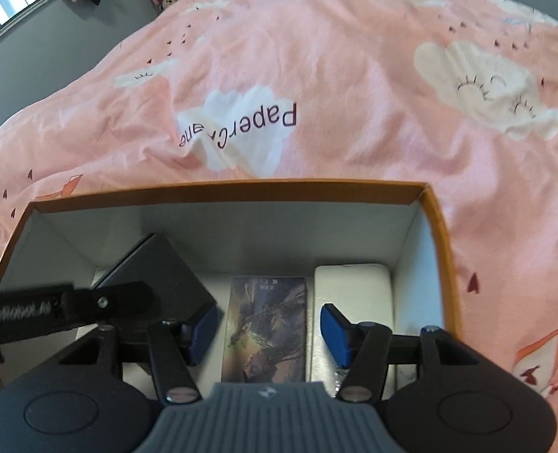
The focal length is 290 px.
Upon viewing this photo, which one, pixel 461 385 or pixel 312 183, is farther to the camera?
pixel 312 183

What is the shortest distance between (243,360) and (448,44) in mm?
438

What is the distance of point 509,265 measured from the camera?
0.606 feet

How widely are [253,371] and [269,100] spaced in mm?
244

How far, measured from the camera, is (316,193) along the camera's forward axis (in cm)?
15.9

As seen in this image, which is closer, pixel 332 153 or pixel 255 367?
pixel 255 367

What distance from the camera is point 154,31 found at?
24.39 inches

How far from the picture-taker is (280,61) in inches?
11.31

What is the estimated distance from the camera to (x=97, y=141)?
35.6cm

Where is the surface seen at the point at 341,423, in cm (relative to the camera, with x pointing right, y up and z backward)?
(1.2, -3.7, -4.6)

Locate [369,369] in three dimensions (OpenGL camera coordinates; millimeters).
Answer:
(23, -36, -66)

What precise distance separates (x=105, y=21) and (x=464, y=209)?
1926 millimetres

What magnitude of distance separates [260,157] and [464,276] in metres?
0.217

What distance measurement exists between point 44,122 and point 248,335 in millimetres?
485

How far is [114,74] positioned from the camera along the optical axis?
0.499m

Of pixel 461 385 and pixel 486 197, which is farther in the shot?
pixel 486 197

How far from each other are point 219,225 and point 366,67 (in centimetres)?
21.5

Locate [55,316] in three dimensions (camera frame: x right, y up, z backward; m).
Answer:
(-0.108, -0.043, -0.108)

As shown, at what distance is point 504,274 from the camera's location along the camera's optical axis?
18.3cm

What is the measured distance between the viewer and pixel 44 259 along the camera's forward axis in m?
0.206

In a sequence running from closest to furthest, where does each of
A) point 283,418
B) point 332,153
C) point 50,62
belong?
point 283,418 < point 332,153 < point 50,62

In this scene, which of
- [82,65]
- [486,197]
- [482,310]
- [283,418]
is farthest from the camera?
[82,65]

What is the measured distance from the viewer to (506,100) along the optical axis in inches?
10.53
